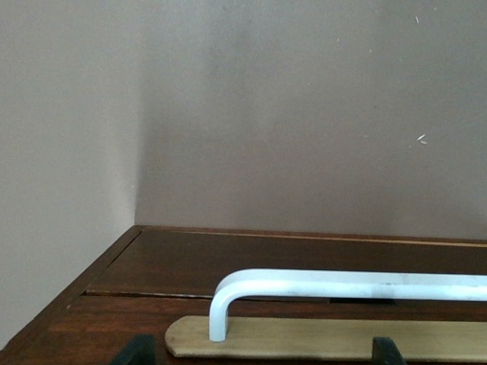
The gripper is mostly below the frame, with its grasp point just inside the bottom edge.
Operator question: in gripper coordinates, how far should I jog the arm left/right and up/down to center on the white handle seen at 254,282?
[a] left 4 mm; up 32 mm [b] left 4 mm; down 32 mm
[a]
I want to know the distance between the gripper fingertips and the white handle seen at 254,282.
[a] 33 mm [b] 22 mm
[a]
